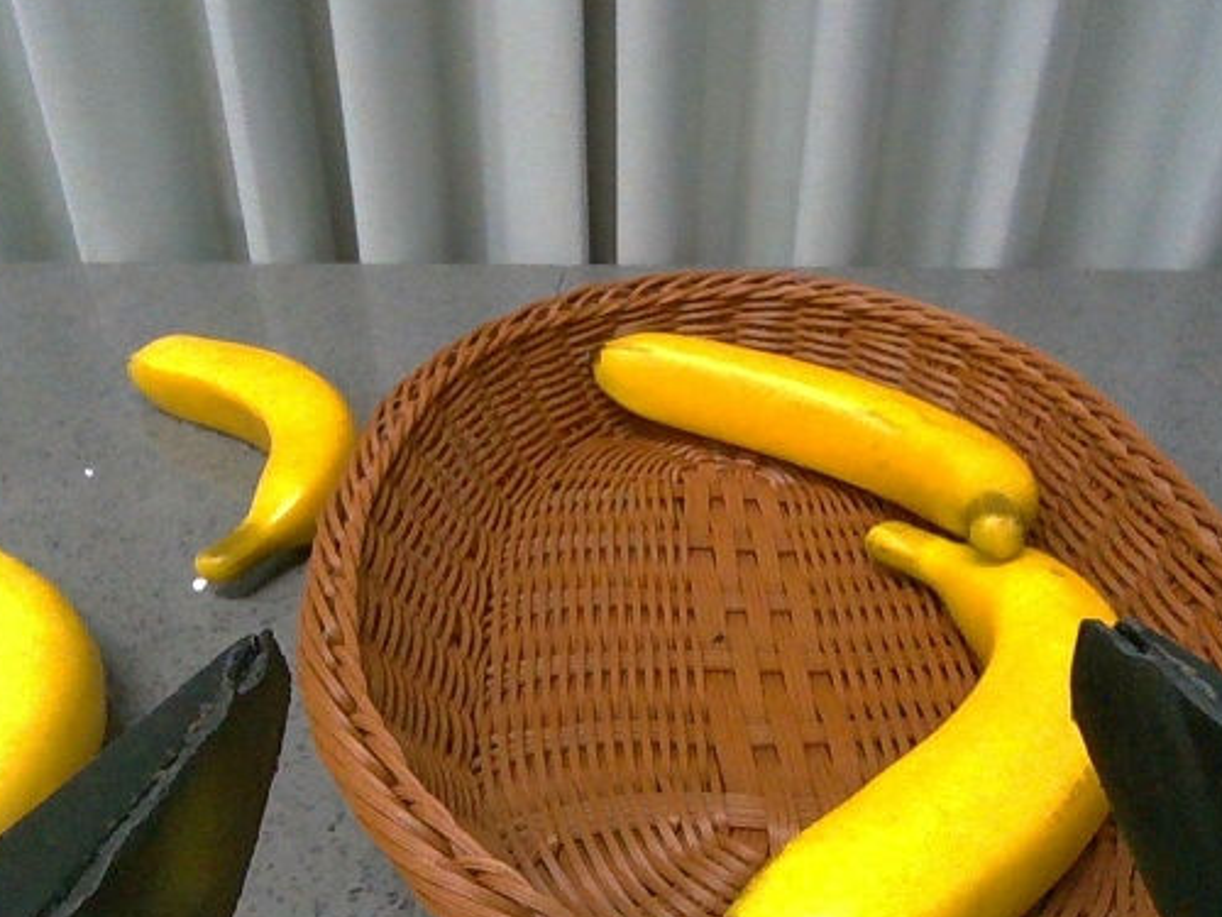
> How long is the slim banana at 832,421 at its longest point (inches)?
6.8
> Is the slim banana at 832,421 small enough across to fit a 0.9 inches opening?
Nope
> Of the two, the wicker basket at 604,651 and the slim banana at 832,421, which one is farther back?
slim banana
